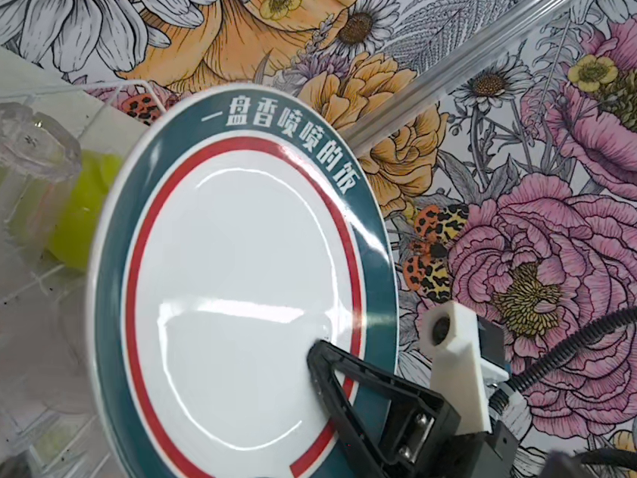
**Please report the distance between the lens and the spot at pixel (540, 242). (Unit: meters) No need to be exact. Number only.**
0.79

**Depth comparison between the spot at pixel (331, 365) and the spot at pixel (232, 429): which is farther?**
spot at pixel (331, 365)

**Which is the more faraway one, the spot at pixel (134, 423) or the spot at pixel (504, 313)?**
spot at pixel (504, 313)

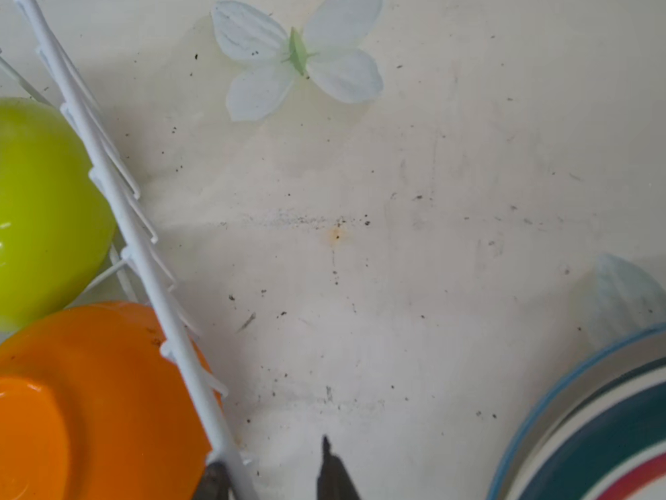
**Please report the distance between the lens and the spot at pixel (465, 103). (Unit: meters) No need to be exact. Number only.**
0.23

**Depth comparison between the spot at pixel (580, 217) and the spot at pixel (228, 39): which is farther?**
spot at pixel (228, 39)

**Which is the more faraway one, the spot at pixel (248, 27) or the spot at pixel (492, 202)?**
spot at pixel (248, 27)

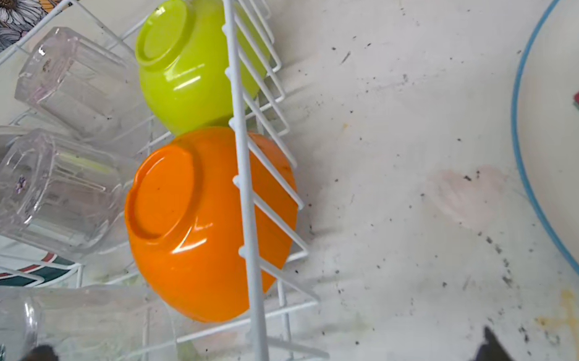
**Please report the distance between the lens and the spot at pixel (191, 297). (Unit: meters) No need to be exact. Number only.**
0.23

**Depth comparison between the spot at pixel (562, 131) and the spot at pixel (152, 278): which is farther?**
spot at pixel (152, 278)

